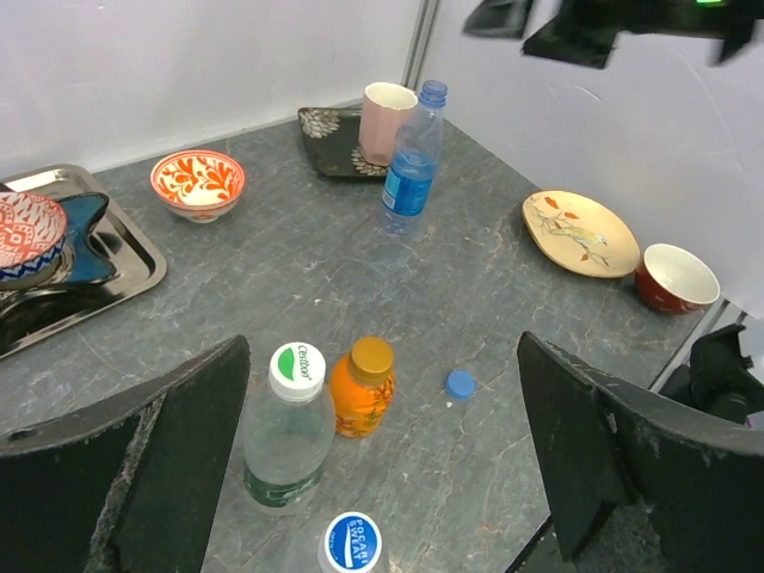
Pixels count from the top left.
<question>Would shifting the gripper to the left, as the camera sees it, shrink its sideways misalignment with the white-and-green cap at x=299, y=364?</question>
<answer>Yes</answer>
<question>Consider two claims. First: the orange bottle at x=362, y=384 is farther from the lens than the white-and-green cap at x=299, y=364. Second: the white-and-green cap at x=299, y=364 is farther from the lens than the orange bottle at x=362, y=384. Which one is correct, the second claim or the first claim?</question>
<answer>The first claim</answer>
